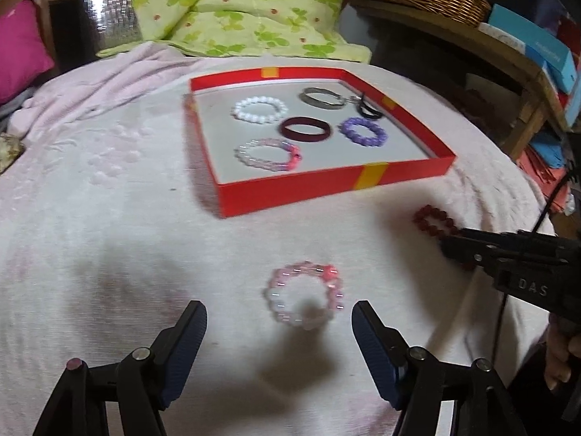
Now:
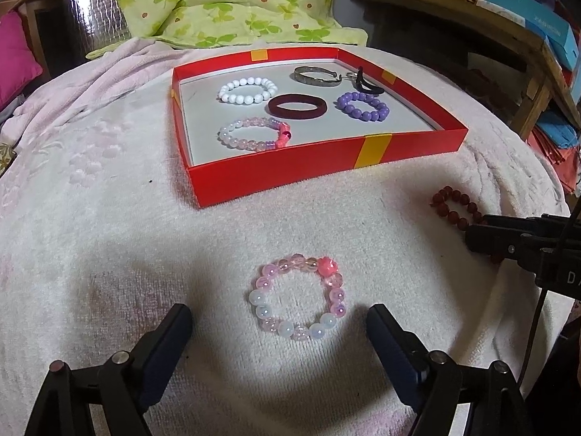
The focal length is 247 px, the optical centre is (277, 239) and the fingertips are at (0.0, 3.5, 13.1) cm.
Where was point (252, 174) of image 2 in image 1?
[269, 192]
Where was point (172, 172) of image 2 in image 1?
[193, 183]
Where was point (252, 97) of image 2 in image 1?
[265, 117]
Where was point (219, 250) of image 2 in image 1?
[241, 254]
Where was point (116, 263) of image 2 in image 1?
[147, 262]
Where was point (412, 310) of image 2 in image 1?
[396, 310]
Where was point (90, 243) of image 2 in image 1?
[119, 243]
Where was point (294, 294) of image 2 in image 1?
[303, 293]
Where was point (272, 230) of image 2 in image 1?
[285, 240]
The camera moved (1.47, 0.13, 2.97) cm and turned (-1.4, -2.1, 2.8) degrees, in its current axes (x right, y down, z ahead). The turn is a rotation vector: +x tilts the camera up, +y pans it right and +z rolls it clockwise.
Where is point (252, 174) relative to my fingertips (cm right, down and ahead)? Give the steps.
Match in image 1: (269, 192)
Lens distortion: small
Corrected for the turn = (269, 192) rotated by (1.4, 2.1, -2.8) degrees = (276, 186)
Shift in x = 276 − 252 = 24 px
Pixels from centre = 276 − 277 = -1 px
Depth = (focal length × move right − pixels from centre × move ahead) ÷ shift = (247 × 1.47 − (-1) × 2.97) ÷ 24 = (363.09 − (-2.97)) ÷ 24 = 366.06 ÷ 24 = 15.3 cm
Right of the camera = (x − centre x) × depth ÷ focal length = (252 − 277) × 15.3 ÷ 247 = -1.5 cm
Down from the camera = (y − centre y) × depth ÷ focal length = (174 − 239) × 15.3 ÷ 247 = -4.0 cm
From the fingertips = (right, down, depth) − fingertips = (-1.5, -4.0, 15.3) − (0.0, 3.5, 13.1) = (-1.5, -7.5, 2.2) cm
Between the fingers? no
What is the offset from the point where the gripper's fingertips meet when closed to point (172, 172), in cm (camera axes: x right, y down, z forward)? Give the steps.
Match in image 1: (193, 183)
Lens distortion: too large to triangulate
Depth ≈ 17.6 cm
Right of the camera ≈ -8.2 cm
Down from the camera ≈ -5.2 cm
From the fingertips = (right, down, depth) − fingertips = (-8.2, -5.2, 17.6) − (0.0, 3.5, 13.1) = (-8.2, -8.7, 4.5) cm
Between the fingers? no
